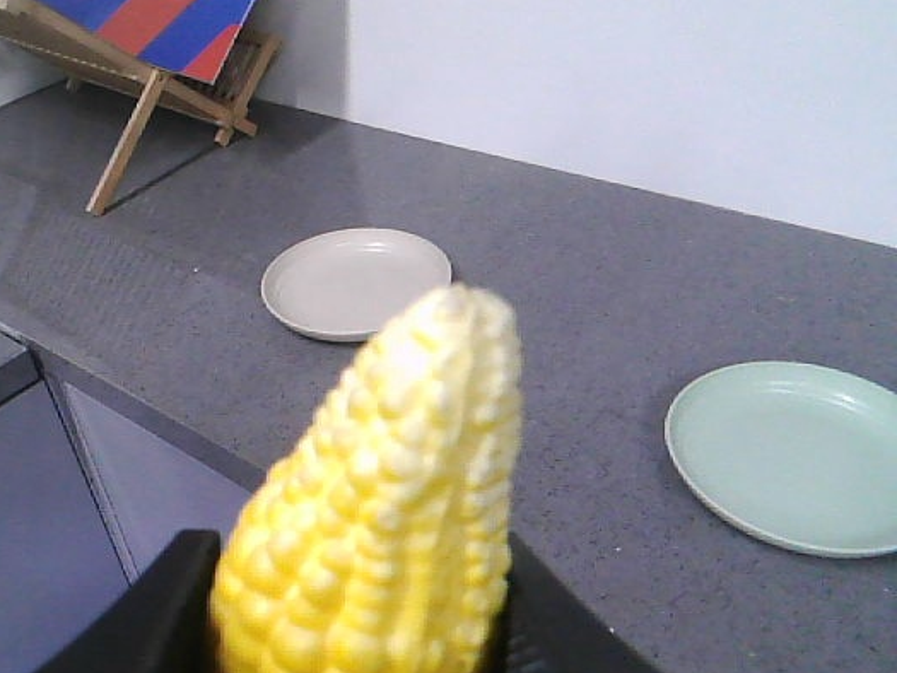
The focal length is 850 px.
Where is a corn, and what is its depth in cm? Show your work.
Location: (356, 600)
Edges: (229, 540), (506, 572)
Size in pixels = √((506 - 229)² + (572 - 540)²) = 279 px
Physical size ≈ 3.4 cm
Depth = focal length · physical size / size in pixels = 850 · 3.4 / 279 = 10.4 cm
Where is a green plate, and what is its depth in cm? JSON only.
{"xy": [785, 446], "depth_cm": 68.2}
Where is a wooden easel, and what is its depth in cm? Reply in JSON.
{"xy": [197, 99], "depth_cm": 119.3}
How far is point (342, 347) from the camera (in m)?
0.85
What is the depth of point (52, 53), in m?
1.22
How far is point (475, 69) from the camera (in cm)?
111.9
